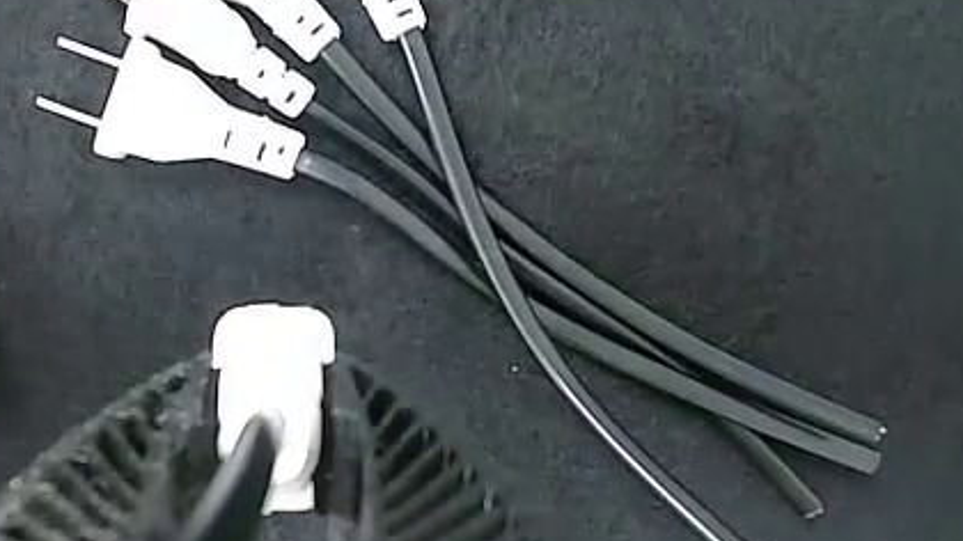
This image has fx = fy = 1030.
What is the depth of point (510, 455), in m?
0.20
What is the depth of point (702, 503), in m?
0.20
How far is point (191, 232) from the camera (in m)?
0.21
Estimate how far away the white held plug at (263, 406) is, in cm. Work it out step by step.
Actual size ≈ 1.3 cm
Edges: (216, 403), (321, 411)
Apparent size = √((321 − 216)² + (411 − 403)²) = 105 px
Depth = focal length × actual size ÷ apparent size = 1030 × 1.3 ÷ 105 = 12.8 cm
